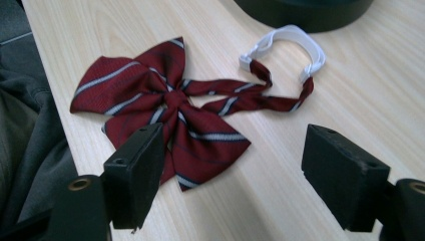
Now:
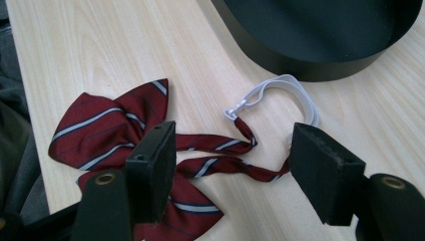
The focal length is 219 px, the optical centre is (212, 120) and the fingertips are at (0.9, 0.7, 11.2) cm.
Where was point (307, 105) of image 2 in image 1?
[312, 49]
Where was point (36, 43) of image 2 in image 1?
[50, 20]
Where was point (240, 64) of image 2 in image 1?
[246, 24]
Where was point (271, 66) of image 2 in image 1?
[274, 22]
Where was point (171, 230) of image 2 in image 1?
[201, 162]
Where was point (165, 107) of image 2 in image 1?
[184, 60]
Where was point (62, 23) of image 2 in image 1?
[75, 3]
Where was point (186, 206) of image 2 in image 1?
[215, 135]
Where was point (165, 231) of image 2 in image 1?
[195, 163]
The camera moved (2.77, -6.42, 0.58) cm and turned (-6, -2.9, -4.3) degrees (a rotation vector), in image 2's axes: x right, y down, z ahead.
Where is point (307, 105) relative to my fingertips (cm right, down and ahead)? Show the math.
Match in image 1: (312, 49)
Lens distortion: small
Corrected for the turn = (312, 49) rotated by (6, 2.9, 4.3) degrees = (336, 29)
Shift in y = 29 - 105 = -76 px
Pixels from centre = 29 - 120 = -91 px
Depth = (focal length * move down - pixels from centre * move ahead) / shift = (219 * (-6.42) - (-91) * 0.58) / (-76) = (-1405.98 - (-52.78)) / (-76) = -1353.2 / (-76) = 17.8 cm
Right of the camera = (x - centre x) * depth / focal length = (307 - 212) * 17.8 / 219 = 7.7 cm
Down from the camera = (y - centre y) * depth / focal length = (105 - 120) * 17.8 / 219 = -1.2 cm
Offset = (right, down, depth) - fingertips = (7.7, -1.2, 17.8) - (0.9, 0.7, 11.2) = (6.8, -1.9, 6.6) cm
Between the fingers? no
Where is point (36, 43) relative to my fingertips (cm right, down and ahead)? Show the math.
Match in image 1: (50, 20)
Lens distortion: small
Corrected for the turn = (50, 20) rotated by (6, 2.9, 4.3) degrees = (67, -17)
Shift in y = -17 - 43 = -60 px
Pixels from centre = -17 - 120 = -137 px
Depth = (focal length * move down - pixels from centre * move ahead) / shift = (219 * (-6.42) - (-137) * 0.58) / (-60) = (-1405.98 - (-79.46)) / (-60) = -1326.52 / (-60) = 22.1 cm
Right of the camera: about -17.9 cm
Down from the camera: about -7.9 cm
Offset = (right, down, depth) - fingertips = (-17.9, -7.9, 22.1) - (0.9, 0.7, 11.2) = (-18.8, -8.6, 10.9) cm
Between the fingers? no
